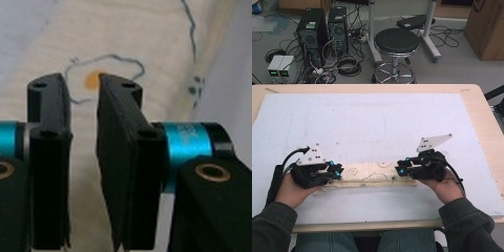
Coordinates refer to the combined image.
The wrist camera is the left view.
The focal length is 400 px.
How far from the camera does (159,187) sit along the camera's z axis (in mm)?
82

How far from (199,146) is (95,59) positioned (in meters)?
0.093

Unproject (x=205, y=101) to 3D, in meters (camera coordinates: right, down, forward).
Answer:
(0.035, -0.012, 0.193)

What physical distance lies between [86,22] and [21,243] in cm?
14.0

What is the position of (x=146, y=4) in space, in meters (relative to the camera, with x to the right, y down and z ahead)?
(0.009, -0.056, 0.184)

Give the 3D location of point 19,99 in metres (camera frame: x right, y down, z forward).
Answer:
(-0.045, -0.011, 0.162)

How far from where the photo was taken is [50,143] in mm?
76

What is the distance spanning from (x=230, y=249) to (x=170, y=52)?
12.0 centimetres

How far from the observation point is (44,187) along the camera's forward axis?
3.05 inches

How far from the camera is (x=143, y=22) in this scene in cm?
17.7

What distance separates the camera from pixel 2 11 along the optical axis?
0.666 feet

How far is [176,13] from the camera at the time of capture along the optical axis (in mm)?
181

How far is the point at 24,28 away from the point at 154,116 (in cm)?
9.3

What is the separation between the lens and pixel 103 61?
16.7 centimetres

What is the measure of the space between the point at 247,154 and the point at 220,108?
0.024 meters

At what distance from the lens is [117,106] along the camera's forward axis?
0.090 metres

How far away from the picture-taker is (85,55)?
0.169 metres

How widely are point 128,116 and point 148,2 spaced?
0.368ft
